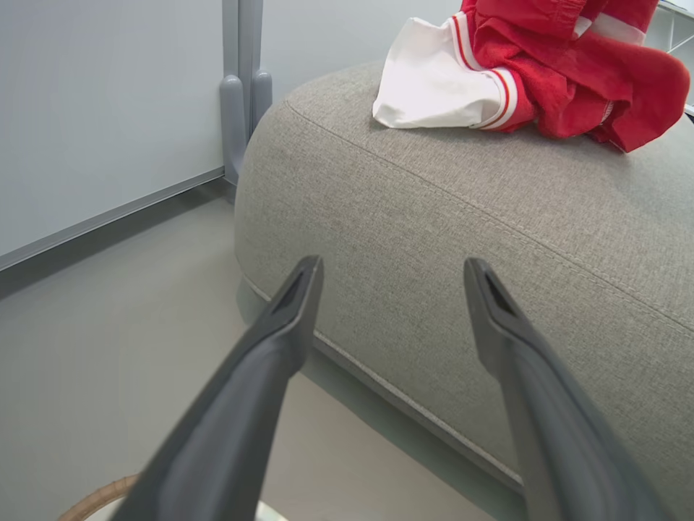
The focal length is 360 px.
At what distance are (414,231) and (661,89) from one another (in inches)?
9.58

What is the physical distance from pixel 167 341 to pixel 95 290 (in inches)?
5.30

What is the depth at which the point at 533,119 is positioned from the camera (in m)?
0.28

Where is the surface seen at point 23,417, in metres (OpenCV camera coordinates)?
(-0.339, 0.166, 0.391)

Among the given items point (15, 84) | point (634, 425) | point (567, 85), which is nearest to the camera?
point (634, 425)

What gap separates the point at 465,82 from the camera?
275 millimetres

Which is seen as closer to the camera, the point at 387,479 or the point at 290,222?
the point at 290,222

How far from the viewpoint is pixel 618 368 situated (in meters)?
0.23

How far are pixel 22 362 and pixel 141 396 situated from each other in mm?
143

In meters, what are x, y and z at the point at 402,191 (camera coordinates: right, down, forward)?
(0.044, -0.055, 0.274)

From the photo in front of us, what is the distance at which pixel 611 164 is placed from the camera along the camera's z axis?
0.950ft

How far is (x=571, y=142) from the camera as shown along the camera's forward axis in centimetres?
30.3

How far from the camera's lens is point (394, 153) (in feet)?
0.93

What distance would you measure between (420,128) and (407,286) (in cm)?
13.4

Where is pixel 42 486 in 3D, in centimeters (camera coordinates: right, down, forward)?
(-29.1, 21.7, 35.3)

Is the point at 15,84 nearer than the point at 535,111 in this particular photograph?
No

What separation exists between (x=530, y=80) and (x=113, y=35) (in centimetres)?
44.8

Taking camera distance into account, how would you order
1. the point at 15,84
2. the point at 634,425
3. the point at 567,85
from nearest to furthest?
1. the point at 634,425
2. the point at 567,85
3. the point at 15,84

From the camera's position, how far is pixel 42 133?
0.40m

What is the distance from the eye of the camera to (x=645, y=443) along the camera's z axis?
0.758ft

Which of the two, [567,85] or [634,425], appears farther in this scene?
[567,85]

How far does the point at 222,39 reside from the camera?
513mm

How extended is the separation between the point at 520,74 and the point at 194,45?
1.434 feet
